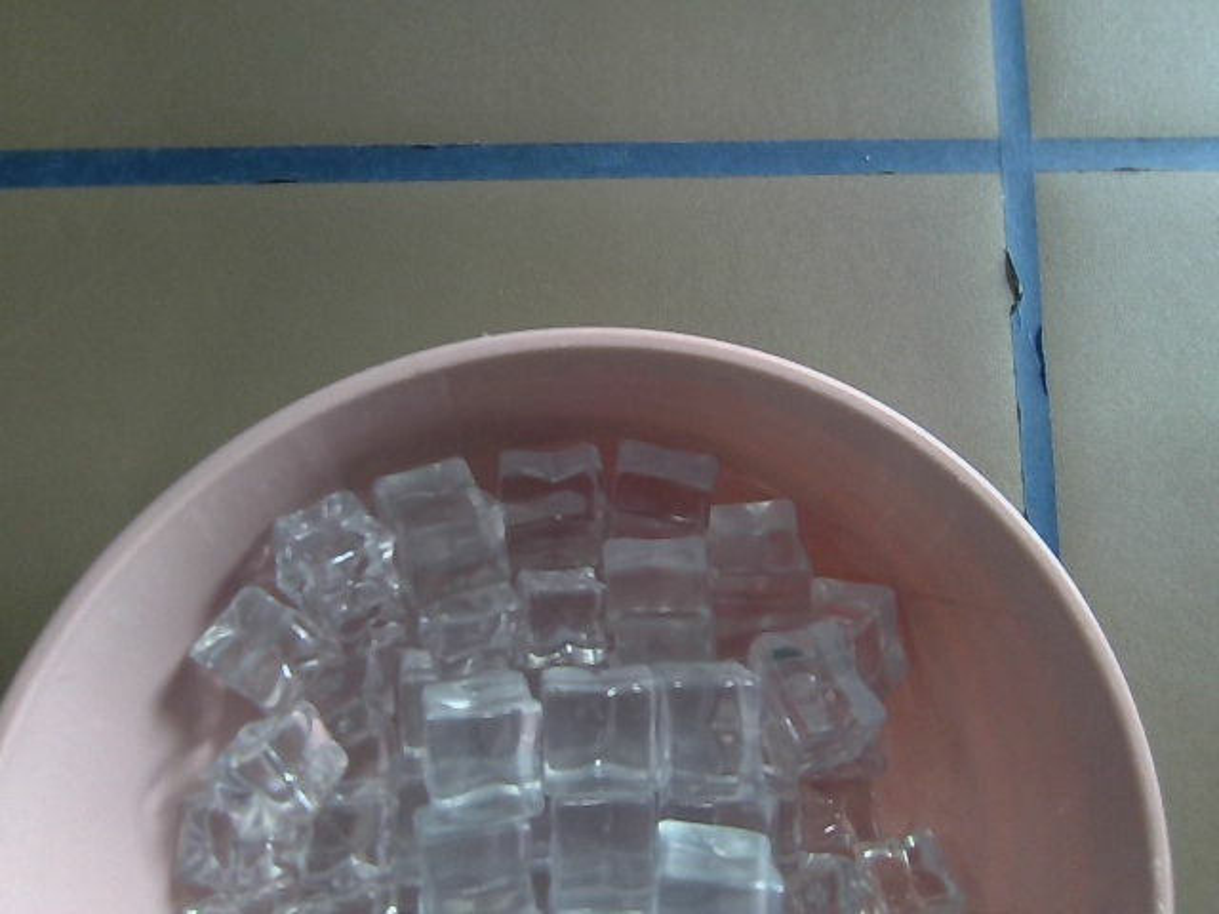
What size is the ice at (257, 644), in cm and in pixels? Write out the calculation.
True size ~ 2.2 cm
Endpoints: (220, 616), (306, 682)
Size in pixels = sqrt((306 - 220)**2 + (682 - 616)**2) = 108 px
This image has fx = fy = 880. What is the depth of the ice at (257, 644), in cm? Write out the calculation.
Distance from the camera = focal length * true size / size in pixels = 880 * 2.2 / 108 = 17.9 cm
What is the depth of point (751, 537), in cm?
19.7
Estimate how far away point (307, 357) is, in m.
0.24
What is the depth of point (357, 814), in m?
0.18
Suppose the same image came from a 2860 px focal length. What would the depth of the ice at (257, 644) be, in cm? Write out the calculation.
Distance from the camera = focal length * true size / size in pixels = 2860 * 2.2 / 108 = 58.3 cm
